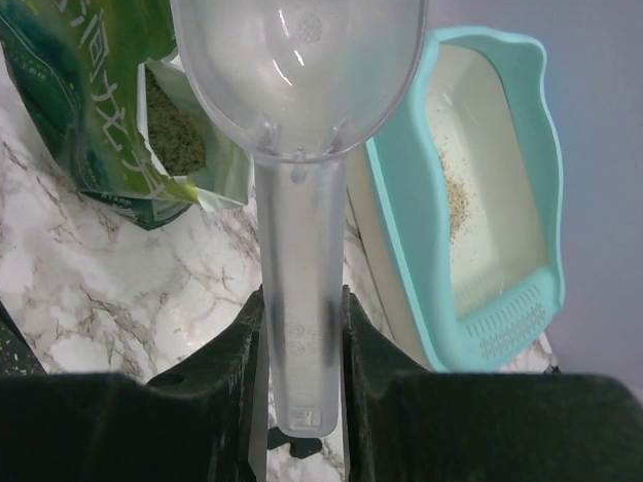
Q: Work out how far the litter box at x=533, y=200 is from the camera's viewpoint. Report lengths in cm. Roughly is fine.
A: Roughly 65 cm.
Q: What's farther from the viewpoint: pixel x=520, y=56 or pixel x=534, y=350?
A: Pixel x=534, y=350 is further away.
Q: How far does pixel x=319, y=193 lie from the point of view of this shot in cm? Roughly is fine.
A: About 11 cm from the camera.
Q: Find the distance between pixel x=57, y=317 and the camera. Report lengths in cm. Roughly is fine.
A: It's roughly 39 cm from the lens.
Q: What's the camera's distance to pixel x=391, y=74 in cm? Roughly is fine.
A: Depth: 10 cm.
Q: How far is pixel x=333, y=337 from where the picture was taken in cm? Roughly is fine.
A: 10 cm.
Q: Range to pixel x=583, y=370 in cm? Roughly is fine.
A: Around 77 cm.
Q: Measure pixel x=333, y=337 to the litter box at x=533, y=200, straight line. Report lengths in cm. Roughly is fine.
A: They're about 66 cm apart.
